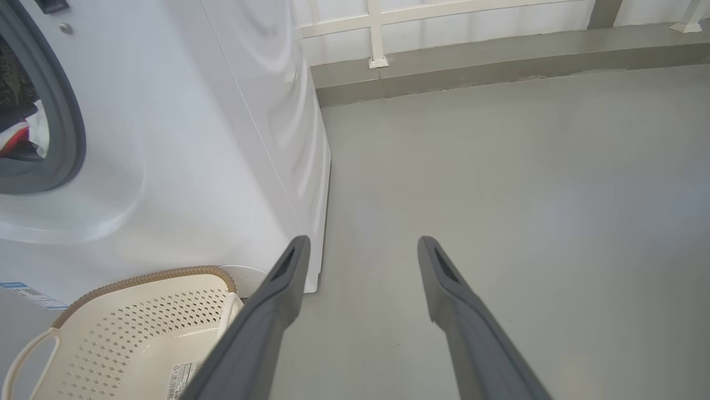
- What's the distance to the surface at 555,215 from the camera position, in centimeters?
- About 51.9 cm
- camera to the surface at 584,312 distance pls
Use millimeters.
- About 402 mm
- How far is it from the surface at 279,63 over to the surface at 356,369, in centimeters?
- About 47.3 cm
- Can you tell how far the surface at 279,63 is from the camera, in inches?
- About 15.7 in
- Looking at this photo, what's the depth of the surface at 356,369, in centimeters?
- About 41.5 cm
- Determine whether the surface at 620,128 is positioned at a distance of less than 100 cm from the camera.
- Yes
